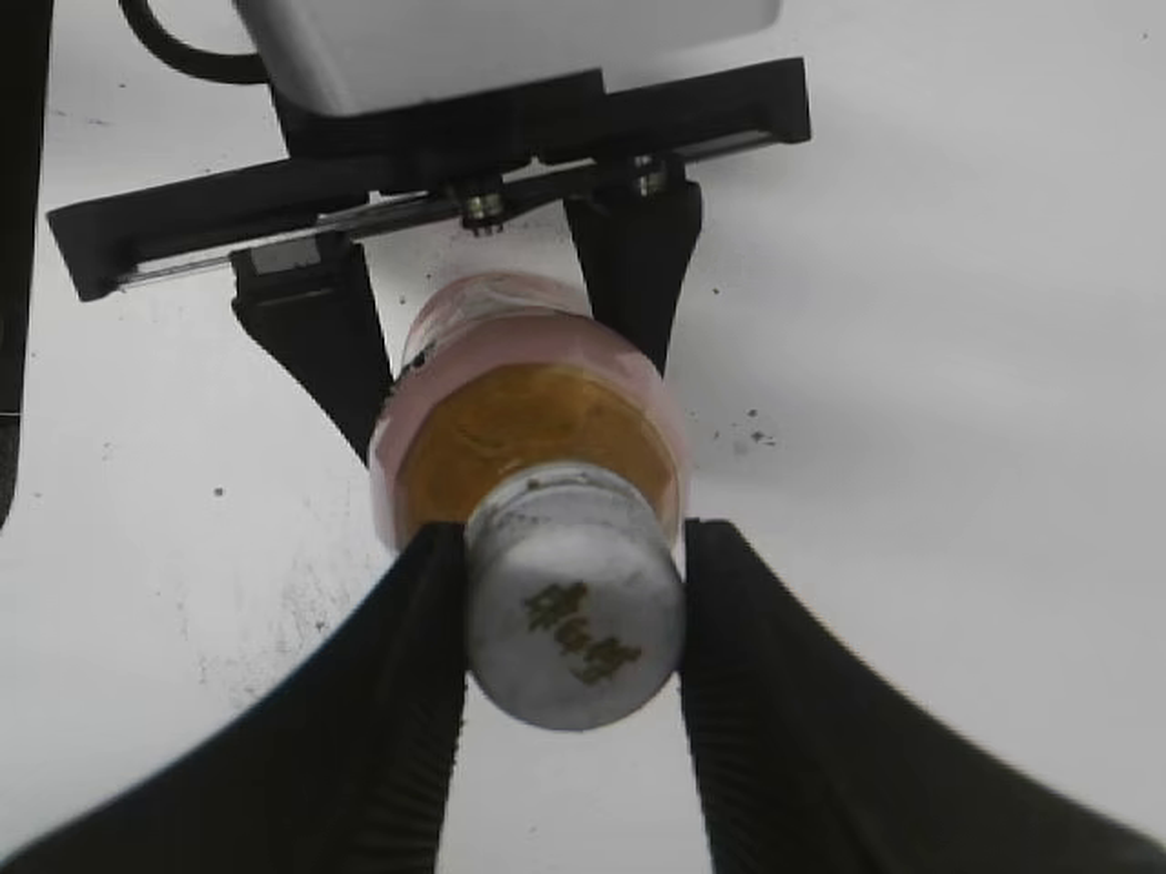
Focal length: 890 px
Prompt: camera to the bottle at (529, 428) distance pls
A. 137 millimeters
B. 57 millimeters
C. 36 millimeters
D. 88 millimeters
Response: A.

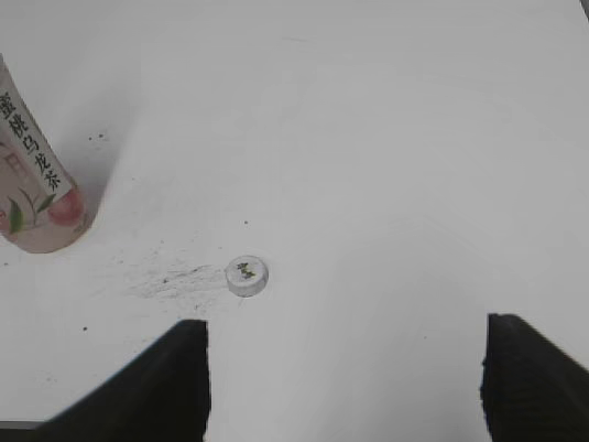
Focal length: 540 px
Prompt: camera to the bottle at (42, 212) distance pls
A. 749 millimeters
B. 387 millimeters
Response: B.

